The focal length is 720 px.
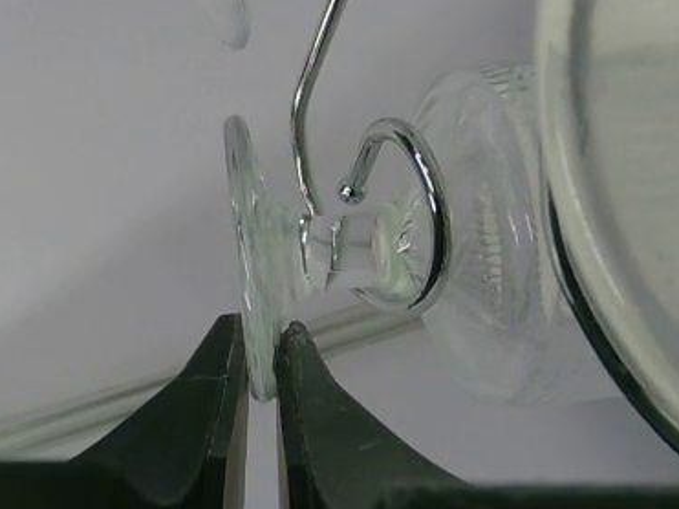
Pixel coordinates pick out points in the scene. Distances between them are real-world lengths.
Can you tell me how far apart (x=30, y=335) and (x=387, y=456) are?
63.7 cm

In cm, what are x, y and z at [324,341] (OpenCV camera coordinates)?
(-1.7, 9.3, 77.1)

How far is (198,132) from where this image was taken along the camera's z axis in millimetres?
580

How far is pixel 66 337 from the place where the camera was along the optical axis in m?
0.661

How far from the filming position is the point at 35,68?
49.4cm

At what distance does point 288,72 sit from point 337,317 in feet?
0.977

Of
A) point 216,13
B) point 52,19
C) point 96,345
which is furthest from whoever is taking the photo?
point 96,345

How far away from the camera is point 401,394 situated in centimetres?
73.9

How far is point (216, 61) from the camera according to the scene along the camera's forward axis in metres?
0.547

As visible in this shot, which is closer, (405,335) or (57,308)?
(57,308)

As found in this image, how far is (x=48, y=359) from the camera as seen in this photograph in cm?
66.9

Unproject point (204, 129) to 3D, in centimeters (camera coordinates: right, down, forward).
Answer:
(-11.2, -10.3, 58.0)

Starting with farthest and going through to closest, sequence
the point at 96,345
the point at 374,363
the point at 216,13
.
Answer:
the point at 374,363
the point at 96,345
the point at 216,13

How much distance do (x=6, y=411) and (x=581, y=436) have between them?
561mm

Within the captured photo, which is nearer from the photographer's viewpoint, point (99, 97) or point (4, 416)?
point (99, 97)

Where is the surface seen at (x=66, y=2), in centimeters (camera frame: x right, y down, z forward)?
(-19.0, -17.6, 47.6)

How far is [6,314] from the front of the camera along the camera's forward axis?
618mm

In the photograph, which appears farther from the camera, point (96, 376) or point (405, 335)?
point (405, 335)

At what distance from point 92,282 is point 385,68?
0.321 meters

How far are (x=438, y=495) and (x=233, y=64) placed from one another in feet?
1.812

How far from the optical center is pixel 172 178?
59.8 cm

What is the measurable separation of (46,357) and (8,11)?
0.341m

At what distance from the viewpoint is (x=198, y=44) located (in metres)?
0.533
